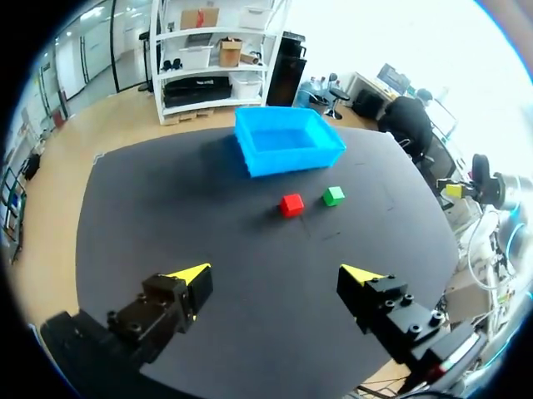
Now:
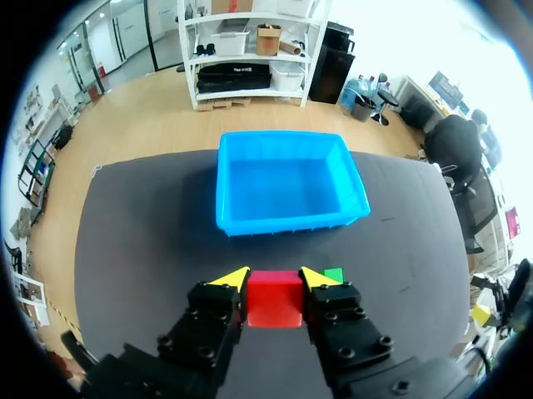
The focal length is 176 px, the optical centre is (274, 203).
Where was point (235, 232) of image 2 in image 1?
[258, 169]
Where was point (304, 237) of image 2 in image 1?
[302, 176]
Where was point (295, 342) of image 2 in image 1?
[327, 253]
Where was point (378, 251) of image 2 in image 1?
[359, 183]
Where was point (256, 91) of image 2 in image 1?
[218, 101]
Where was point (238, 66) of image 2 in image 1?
[201, 80]
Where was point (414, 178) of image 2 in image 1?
[371, 140]
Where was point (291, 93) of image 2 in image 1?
[250, 100]
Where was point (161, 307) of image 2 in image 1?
[198, 251]
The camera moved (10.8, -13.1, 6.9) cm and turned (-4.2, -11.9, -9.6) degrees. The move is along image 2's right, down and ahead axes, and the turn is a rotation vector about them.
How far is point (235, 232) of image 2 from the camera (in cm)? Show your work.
In image 1: (258, 169)
Lens distortion: small
With the camera's turn undone = (258, 169) rotated by (4.2, 11.9, 9.6) degrees = (302, 156)
Shift in y = 156 - 232 = -76 px
Pixels from centre = 156 - 203 = -47 px
Depth = (focal length · move down - pixels from centre · move ahead) / shift = (176 · (-13.1) - (-47) · 6.9) / (-76) = (-2305.6 - (-324.3)) / (-76) = -1981.3 / (-76) = 26.1 cm
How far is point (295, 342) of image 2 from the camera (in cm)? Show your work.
In image 1: (327, 253)
Lens distortion: too large to triangulate
Depth ≈ 21.0 cm
